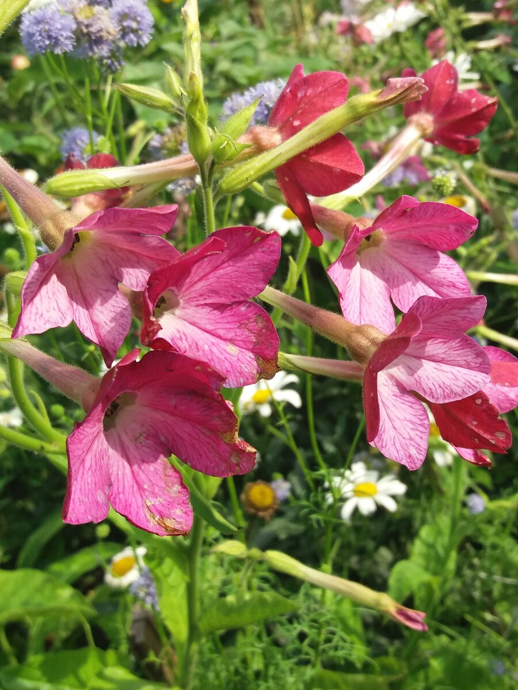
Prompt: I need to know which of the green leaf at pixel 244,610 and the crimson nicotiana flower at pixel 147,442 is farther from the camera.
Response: the green leaf

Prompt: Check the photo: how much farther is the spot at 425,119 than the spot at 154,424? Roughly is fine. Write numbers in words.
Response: nine centimetres

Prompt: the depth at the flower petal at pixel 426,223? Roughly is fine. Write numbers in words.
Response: twenty-seven centimetres

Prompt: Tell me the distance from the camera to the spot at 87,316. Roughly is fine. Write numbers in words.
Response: twenty-six centimetres

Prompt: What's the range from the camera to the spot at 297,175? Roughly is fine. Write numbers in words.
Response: twenty-nine centimetres

